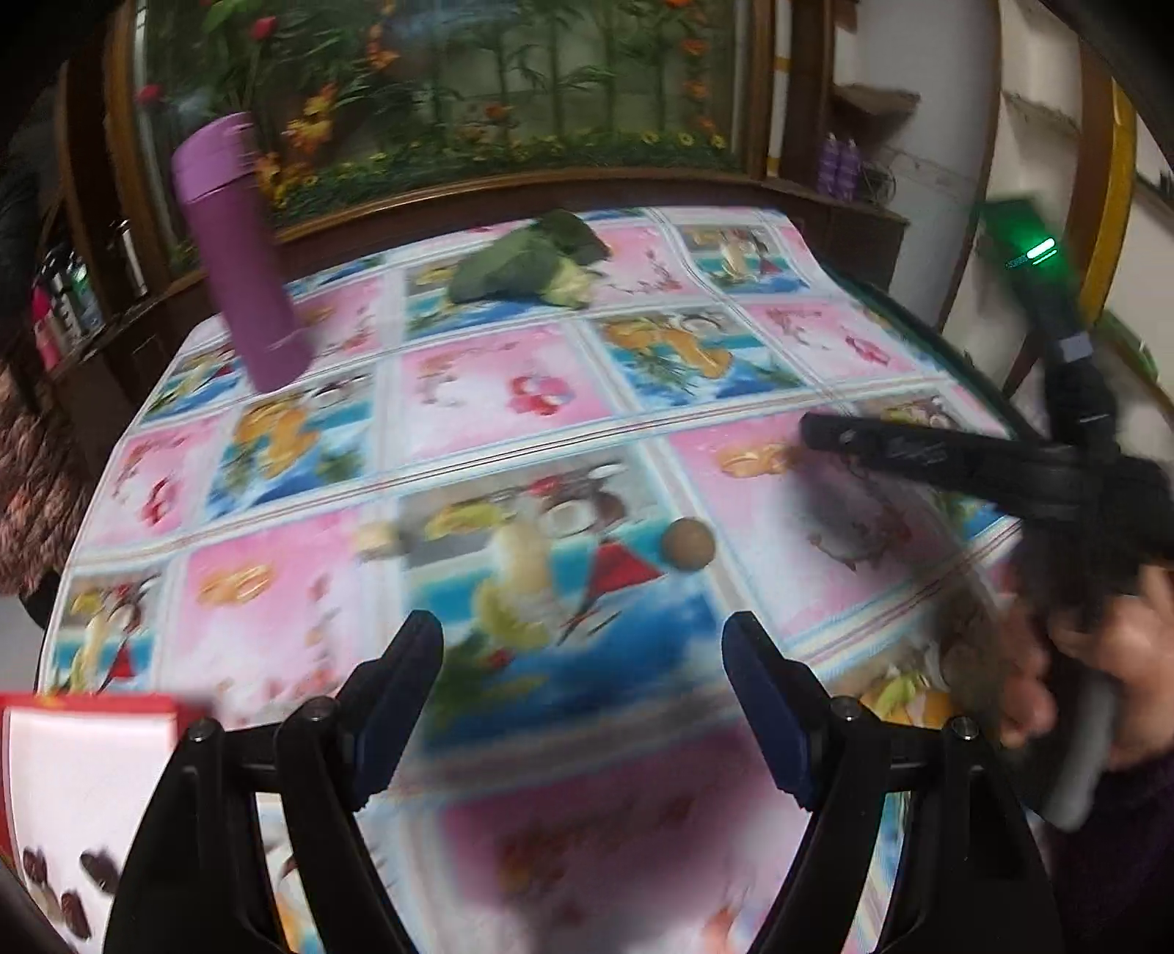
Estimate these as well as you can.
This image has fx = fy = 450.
- If the round brown fruit at (687, 541) were pushed directly away from the purple bottle at (234, 248), would it move to the right or left in the image?
A. right B. left
- A. right
- After mirroring the image horizontally, which of the two has the smaller x coordinate, the purple bottle at (234, 248) or the round brown fruit at (687, 541)?
A. the round brown fruit B. the purple bottle
- A. the round brown fruit
- Suppose the image is rotated 180 degrees. Which of the purple bottle at (234, 248) or the round brown fruit at (687, 541) would end up nearer the top edge?
A. the round brown fruit B. the purple bottle
- A. the round brown fruit
